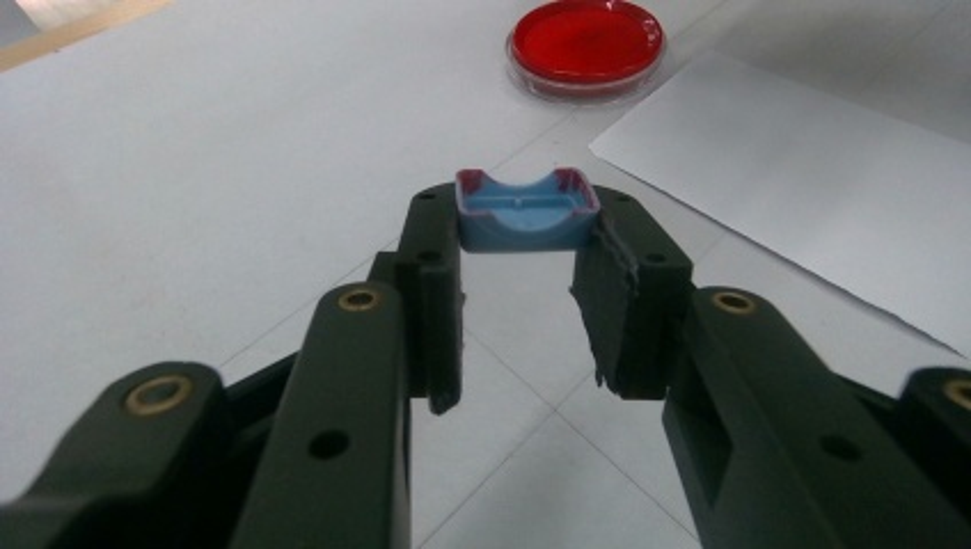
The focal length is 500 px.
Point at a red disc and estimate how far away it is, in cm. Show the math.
Location: (585, 40)
Opposite edges: (511, 42), (662, 42)
Span in the image = 662 - 511 = 151 px
Real span: about 7.4 cm
Depth = focal length * real span / span in the image = 500 * 7.4 / 151 = 24.5 cm
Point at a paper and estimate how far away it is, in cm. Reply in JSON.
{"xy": [837, 184], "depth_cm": 19.3}
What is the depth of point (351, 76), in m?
0.267
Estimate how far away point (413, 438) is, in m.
0.146
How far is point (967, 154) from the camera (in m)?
0.197
